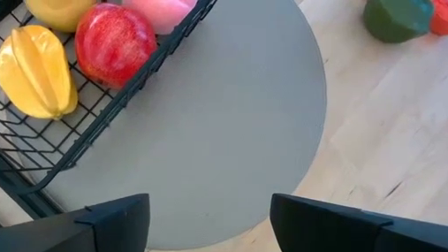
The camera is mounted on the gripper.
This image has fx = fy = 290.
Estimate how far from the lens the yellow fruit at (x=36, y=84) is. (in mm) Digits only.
281
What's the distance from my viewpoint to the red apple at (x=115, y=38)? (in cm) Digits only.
27.4
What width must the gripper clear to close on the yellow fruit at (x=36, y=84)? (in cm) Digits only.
7.2
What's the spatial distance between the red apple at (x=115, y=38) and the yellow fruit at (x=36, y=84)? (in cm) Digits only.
9.0
